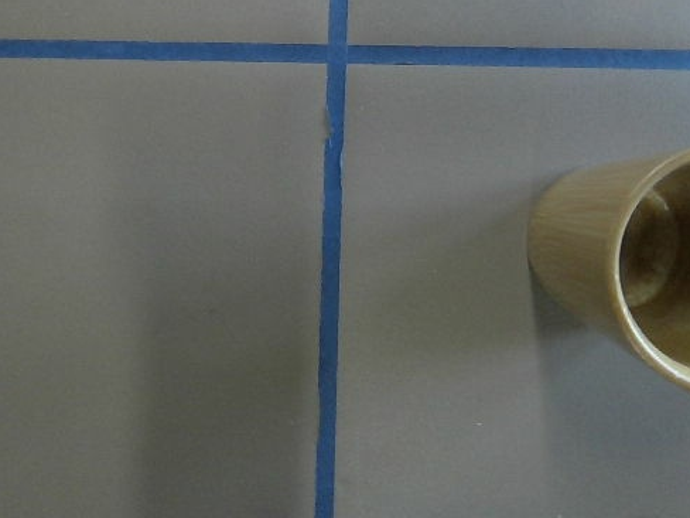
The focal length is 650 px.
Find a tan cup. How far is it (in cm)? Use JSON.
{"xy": [677, 252], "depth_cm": 33.1}
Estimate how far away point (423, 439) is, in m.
0.344
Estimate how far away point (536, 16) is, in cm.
34.4
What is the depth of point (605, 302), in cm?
22.4
